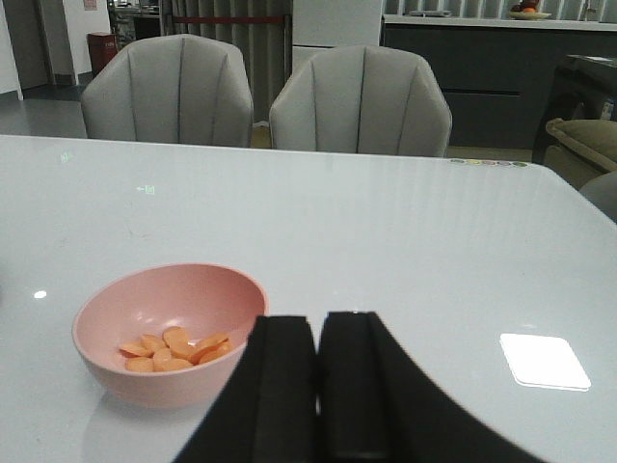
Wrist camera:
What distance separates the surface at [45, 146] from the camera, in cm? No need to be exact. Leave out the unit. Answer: 90
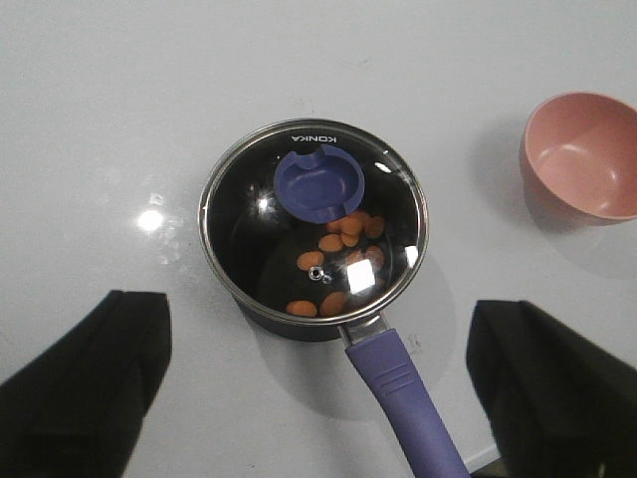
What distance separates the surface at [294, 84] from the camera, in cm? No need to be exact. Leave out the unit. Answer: 53
